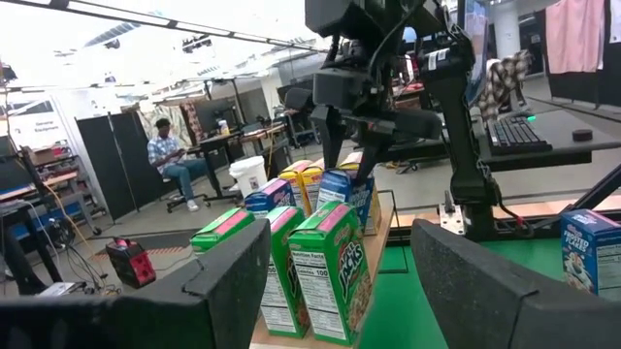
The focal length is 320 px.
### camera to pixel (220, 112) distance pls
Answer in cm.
Around 452.4 centimeters.

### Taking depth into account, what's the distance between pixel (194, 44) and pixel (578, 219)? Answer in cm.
About 564.1 centimeters, straight-line.

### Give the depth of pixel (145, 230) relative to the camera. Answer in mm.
Somewhere near 4073 millimeters.

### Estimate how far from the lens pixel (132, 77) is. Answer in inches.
Somewhere near 198.8 inches.

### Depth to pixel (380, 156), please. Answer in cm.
I'd say 38.0 centimeters.

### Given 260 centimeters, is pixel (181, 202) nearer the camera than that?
No.

